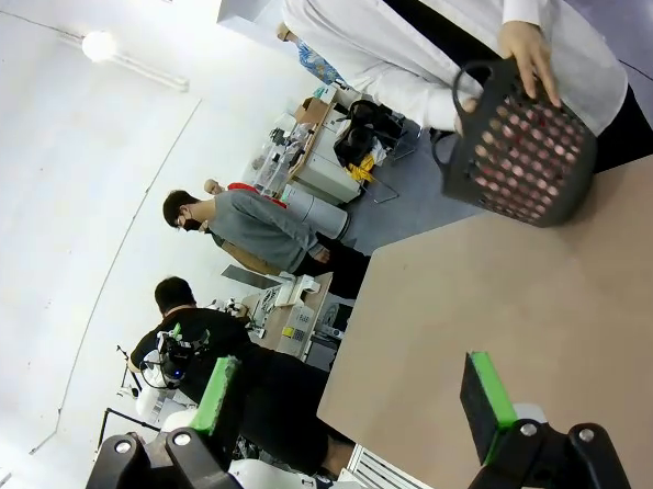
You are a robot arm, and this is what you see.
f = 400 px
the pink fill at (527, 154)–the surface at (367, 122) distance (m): 3.31
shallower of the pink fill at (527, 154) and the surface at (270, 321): pink fill at (527, 154)
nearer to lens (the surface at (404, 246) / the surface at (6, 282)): surface at (404, 246)
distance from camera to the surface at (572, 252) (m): 0.57
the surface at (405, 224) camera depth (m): 3.28
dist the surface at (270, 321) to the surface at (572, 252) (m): 2.26
